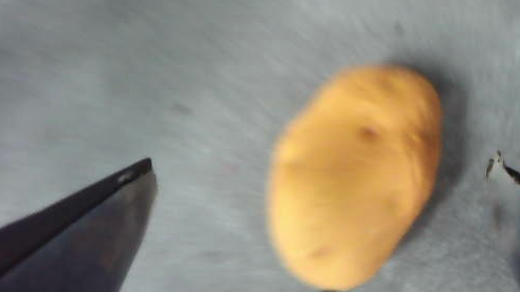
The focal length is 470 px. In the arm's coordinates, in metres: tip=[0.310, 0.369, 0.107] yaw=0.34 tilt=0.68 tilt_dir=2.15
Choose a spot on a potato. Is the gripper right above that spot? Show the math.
Potato: at (356, 170)
Spot straight below the gripper: (343, 183)
Error right in the image ≈ 0.006 m
Error up in the image ≈ 0.004 m
Image right, in the arm's axes = (cos(yaw), sin(yaw)) = (cos(0.34), sin(0.34)) = (0.943, 0.333)
Image up, in the arm's axes = (-sin(yaw), cos(yaw)) = (-0.333, 0.943)
Move = error right * image right + error up * image up = 0.006 * (0.943, 0.333) + 0.004 * (-0.333, 0.943) = (0.004, 0.006) m
Target = tip + move = (0.310, 0.369) + (0.004, 0.006) = (0.314, 0.375) m
Distance to move = sqrt(0.004^2 + 0.006^2) = 0.007 m
Lined up (within 0.02 m)? 0.007 < 0.02, so yes
